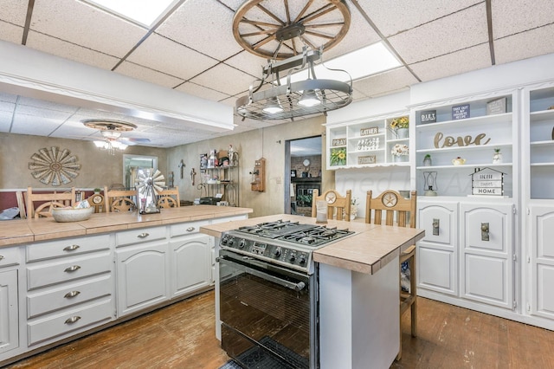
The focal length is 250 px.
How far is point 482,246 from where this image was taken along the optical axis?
257cm

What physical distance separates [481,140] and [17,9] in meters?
4.20

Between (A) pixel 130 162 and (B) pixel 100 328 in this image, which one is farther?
(A) pixel 130 162

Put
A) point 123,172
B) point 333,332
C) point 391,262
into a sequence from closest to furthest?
point 333,332 → point 391,262 → point 123,172

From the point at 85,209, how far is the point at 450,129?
4062mm

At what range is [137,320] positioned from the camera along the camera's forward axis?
7.96 feet

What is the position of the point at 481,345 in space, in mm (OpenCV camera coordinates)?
(1642, 1288, 2037)

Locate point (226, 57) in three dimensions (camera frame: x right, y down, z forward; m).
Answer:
(-0.46, -1.16, 2.31)

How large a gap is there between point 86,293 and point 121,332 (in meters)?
0.46

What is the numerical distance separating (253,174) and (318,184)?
297cm

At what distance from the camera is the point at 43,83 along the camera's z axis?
224 centimetres

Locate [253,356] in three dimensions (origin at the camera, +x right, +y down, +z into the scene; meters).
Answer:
(-0.16, 1.14, 1.69)

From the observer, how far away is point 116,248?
228 centimetres

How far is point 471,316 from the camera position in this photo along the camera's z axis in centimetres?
249

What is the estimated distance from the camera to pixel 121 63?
2.44 meters

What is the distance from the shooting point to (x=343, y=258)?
1.23 m

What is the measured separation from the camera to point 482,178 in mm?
2830

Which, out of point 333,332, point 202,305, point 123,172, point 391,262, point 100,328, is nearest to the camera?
point 333,332

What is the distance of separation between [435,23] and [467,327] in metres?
2.56

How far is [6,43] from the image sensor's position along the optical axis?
204 centimetres

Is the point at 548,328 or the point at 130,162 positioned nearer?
the point at 548,328

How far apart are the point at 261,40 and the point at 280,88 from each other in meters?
0.79

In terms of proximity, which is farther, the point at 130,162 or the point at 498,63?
the point at 130,162
